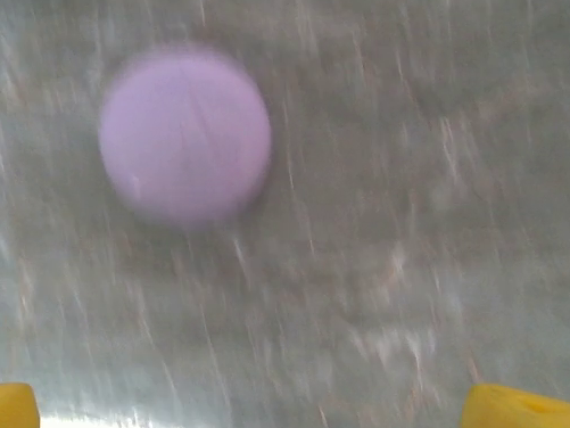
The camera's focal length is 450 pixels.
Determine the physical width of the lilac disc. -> 4.8cm
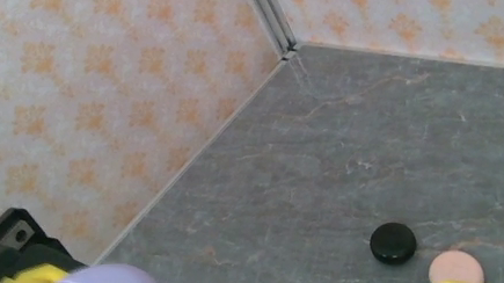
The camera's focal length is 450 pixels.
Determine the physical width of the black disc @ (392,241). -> 4.8cm
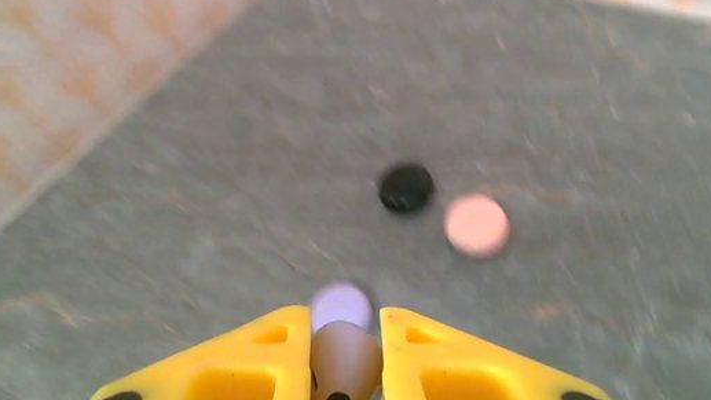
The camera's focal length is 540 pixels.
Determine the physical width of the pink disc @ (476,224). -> 4.8cm
